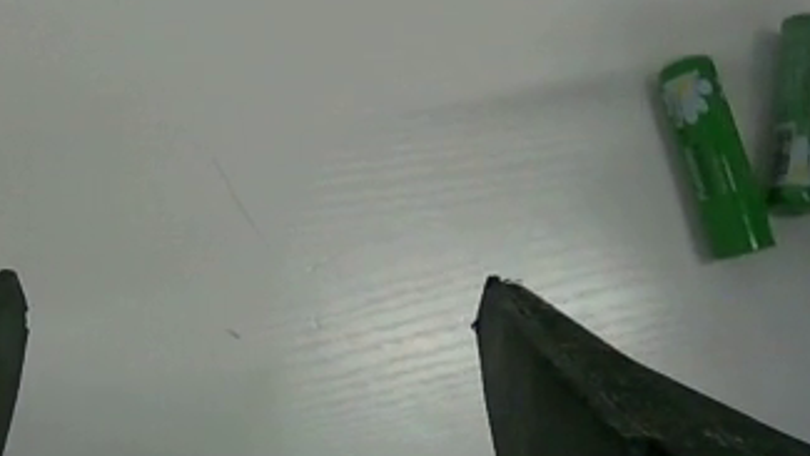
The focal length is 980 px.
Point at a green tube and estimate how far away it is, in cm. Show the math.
Pixel: (729, 200)
Opposite edges: (684, 57), (745, 252)
Apparent span = sqrt((745 - 684)^2 + (252 - 57)^2) = 204 px
True span: about 6.8 cm
Distance from the camera = focal length * true span / apparent span = 980 * 6.8 / 204 = 32.7 cm
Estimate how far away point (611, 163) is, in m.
0.331
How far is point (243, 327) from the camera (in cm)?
31.0
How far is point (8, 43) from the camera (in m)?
0.325
